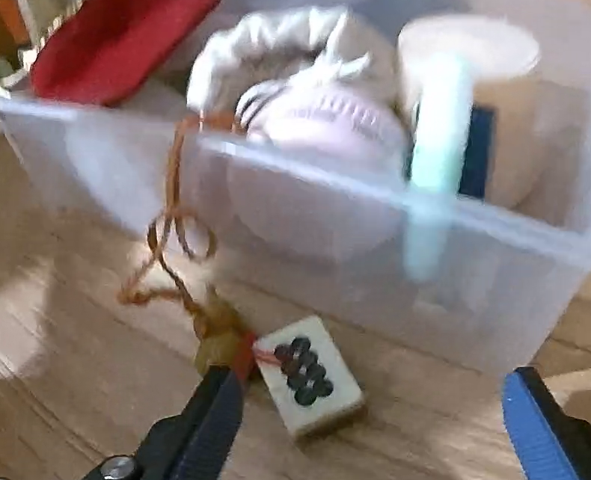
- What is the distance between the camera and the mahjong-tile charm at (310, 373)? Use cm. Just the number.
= 13.2
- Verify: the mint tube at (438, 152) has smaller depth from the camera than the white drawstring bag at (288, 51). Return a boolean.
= true
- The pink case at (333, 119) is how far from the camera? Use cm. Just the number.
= 13.3
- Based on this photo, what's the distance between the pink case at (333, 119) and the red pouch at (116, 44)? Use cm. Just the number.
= 10.7
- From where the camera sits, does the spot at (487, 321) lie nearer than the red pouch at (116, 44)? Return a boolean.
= true
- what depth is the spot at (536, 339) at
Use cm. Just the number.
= 10.9
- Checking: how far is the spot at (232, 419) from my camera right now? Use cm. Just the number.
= 10.3
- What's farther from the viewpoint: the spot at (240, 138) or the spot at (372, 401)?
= spot at (372, 401)
